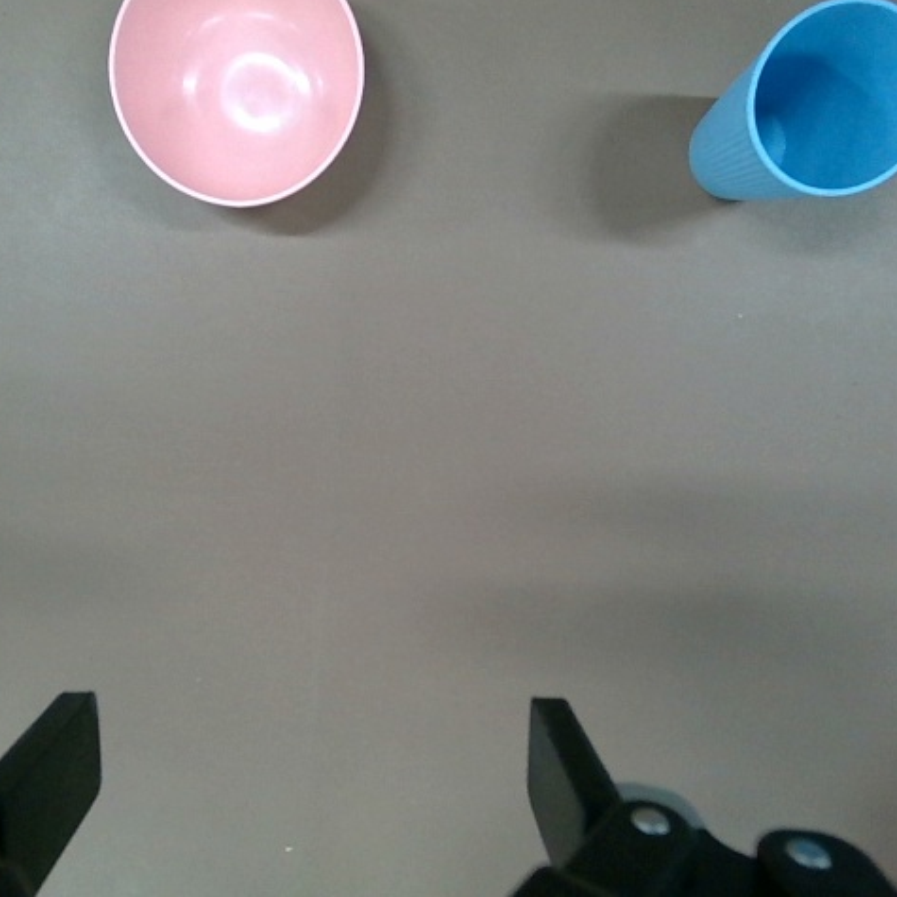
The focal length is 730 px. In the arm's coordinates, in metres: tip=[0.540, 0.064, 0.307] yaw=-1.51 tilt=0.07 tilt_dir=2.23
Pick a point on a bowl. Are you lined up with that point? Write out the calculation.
Bowl: at (236, 85)
Going straight down, the gripper lands at: (375, 465)
Offset right in the image ≈ -0.079 m
Offset up in the image ≈ 0.228 m
Image right, in the arm's axes = (cos(yaw), sin(yaw)) = (cos(-1.51), sin(-1.51)) = (0.061, -0.998)
Image up, in the arm's axes = (-sin(yaw), cos(yaw)) = (0.998, 0.061)
Move = offset right · image right + offset up · image up = -0.079 · (0.061, -0.998) + 0.228 · (0.998, 0.061) = (0.223, 0.093) m
Goal = tip + move = (0.540, 0.064) + (0.223, 0.093) = (0.763, 0.157) m
Length of the move = √(0.223² + 0.093²) = 0.242 m
Lined up (within 0.02 m)? 0.242 ≥ 0.02, so no
